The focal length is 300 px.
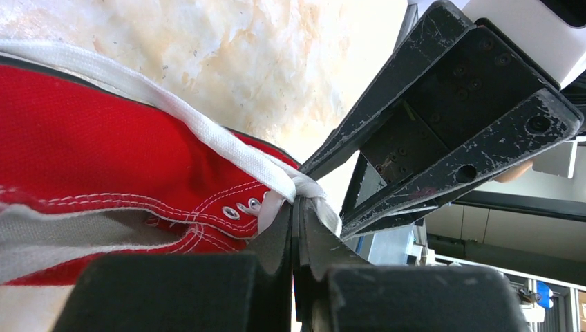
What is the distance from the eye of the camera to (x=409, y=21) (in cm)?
63.6

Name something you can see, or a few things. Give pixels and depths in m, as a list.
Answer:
- knot (307,188): 0.139 m

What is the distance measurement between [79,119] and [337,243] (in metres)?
0.083

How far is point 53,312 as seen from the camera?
118mm

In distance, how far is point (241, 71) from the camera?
0.656ft

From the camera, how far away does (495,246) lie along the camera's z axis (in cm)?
416.8

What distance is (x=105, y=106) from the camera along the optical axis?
0.092 metres

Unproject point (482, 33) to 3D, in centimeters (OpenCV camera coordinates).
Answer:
(8.3, -5.9, 13.3)

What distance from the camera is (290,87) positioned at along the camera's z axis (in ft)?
0.837

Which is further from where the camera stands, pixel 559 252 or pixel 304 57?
pixel 559 252

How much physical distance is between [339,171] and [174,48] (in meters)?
0.253

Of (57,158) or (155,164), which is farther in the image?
(155,164)

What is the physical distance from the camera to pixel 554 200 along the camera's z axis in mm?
3737

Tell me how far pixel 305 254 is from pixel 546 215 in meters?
4.805

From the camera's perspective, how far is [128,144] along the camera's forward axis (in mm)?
99

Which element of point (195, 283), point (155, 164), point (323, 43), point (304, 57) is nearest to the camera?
point (195, 283)

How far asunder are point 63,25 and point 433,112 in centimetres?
16.9

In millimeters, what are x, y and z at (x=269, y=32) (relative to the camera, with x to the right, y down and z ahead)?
(-22, -99, 222)
